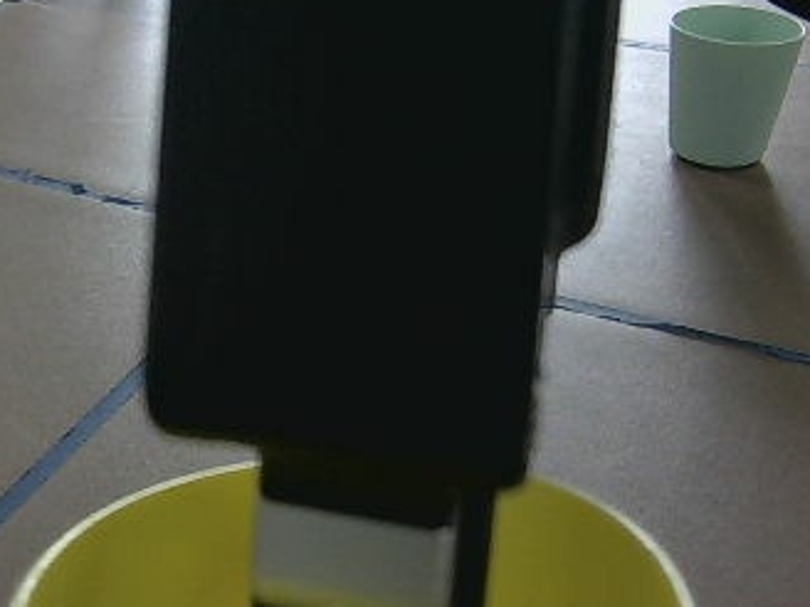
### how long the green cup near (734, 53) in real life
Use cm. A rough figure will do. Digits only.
10

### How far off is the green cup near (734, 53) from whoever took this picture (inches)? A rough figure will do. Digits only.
26

